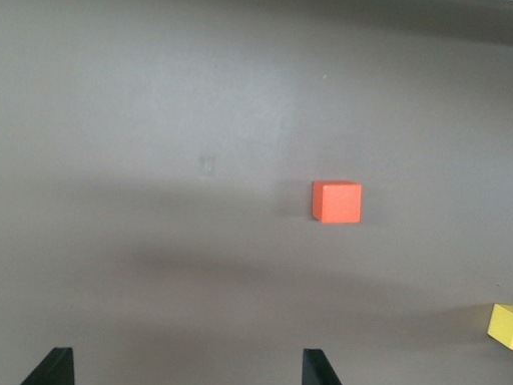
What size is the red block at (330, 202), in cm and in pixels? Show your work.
True size ≈ 6.0 cm
Opposite edges: (313, 202), (360, 202)
Size in pixels = 360 − 313 = 47 px
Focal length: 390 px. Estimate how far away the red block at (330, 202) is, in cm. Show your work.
Distance = focal length × true size / size in pixels = 390 × 6.0 / 47 = 49.8 cm
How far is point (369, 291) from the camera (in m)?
0.57
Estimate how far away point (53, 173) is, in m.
0.53
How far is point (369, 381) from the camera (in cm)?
59.6
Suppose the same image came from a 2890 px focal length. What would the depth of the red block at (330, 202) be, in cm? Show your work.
Distance = focal length × true size / size in pixels = 2890 × 6.0 / 47 = 368.9 cm
